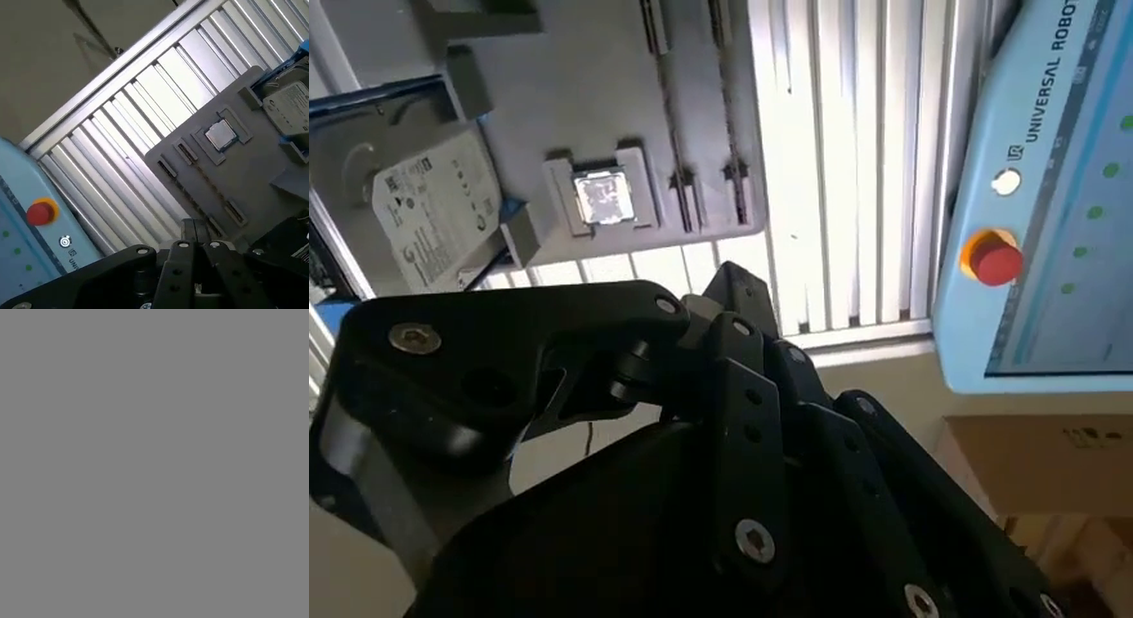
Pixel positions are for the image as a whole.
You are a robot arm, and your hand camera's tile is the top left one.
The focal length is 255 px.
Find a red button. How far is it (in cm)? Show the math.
Position in the image: (41, 211)
Edge pixels: (40, 202), (40, 224)
Apparent size = 224 − 202 = 22 px
Physical size ≈ 2.9 cm
Distance = focal length × physical size / apparent size = 255 × 2.9 / 22 = 33.6 cm
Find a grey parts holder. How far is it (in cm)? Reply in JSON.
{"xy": [251, 167], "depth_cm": 35.9}
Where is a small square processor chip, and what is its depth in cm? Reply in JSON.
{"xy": [218, 133], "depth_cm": 34.5}
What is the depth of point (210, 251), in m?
0.109
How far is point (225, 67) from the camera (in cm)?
35.8
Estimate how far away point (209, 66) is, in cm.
35.8
